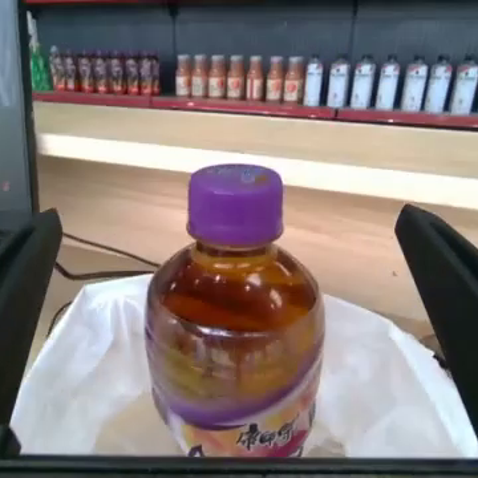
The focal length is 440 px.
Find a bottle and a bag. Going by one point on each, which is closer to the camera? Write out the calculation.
Bottle: pixel (234, 331), depth ≈ 13.1 cm
Bag: pixel (96, 359), depth ≈ 22.9 cm
Comparison: 13.1 < 22.9
Closer: bottle
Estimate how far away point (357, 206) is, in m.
0.361
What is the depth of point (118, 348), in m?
0.237
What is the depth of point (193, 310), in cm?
13.6
